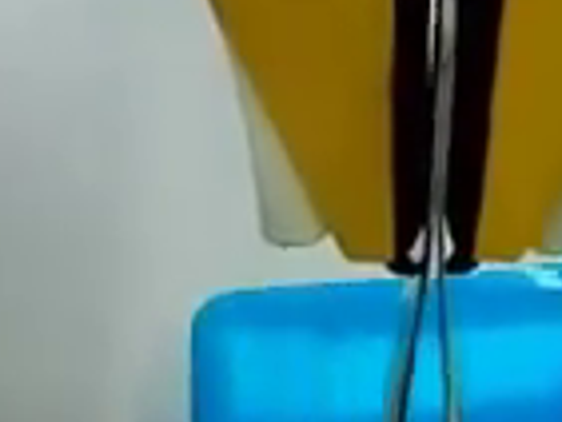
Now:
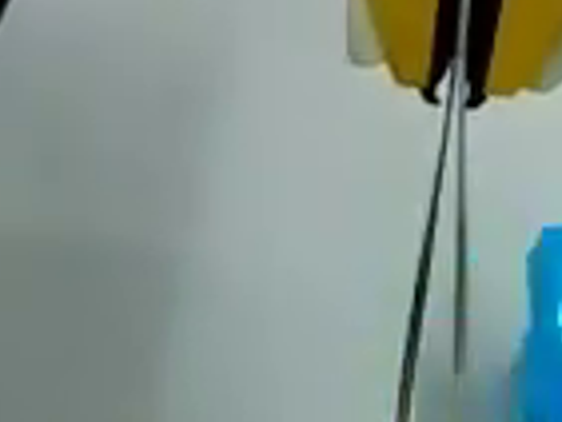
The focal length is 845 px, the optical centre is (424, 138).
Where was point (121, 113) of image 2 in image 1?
out of view
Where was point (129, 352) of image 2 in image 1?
out of view
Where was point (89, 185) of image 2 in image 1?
out of view
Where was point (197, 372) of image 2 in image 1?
out of view
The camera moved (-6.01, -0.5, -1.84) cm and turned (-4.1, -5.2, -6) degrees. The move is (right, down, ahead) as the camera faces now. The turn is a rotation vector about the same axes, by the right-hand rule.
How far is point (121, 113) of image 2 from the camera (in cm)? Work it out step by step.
Same point in image 1: out of view, so can't triangulate
Estimated depth: about 28.7 cm
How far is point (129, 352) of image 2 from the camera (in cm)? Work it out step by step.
Same point in image 1: out of view, so can't triangulate
Estimated depth: about 22.6 cm
